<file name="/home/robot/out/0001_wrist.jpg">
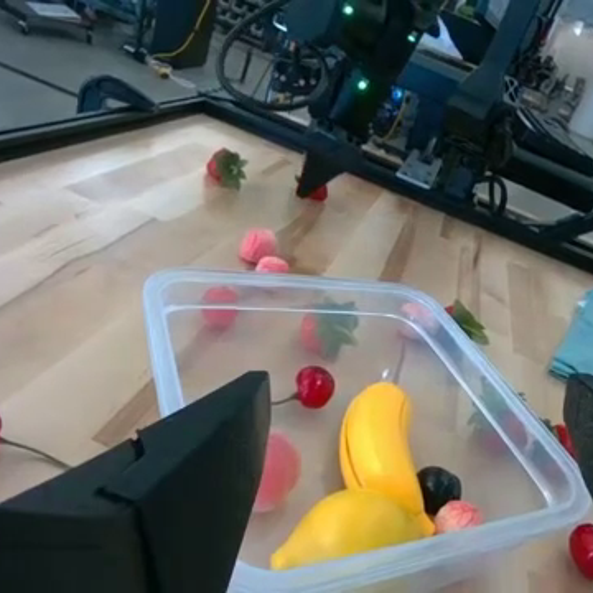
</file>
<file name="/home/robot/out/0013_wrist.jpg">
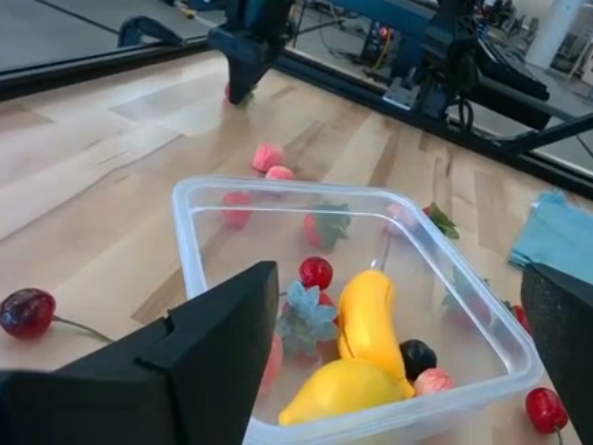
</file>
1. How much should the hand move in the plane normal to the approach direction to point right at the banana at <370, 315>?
left by 0.6 cm, down by 9.3 cm
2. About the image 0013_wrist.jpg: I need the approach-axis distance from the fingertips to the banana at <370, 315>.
12.2 cm
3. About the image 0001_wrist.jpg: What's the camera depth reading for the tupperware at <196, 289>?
26.4 cm
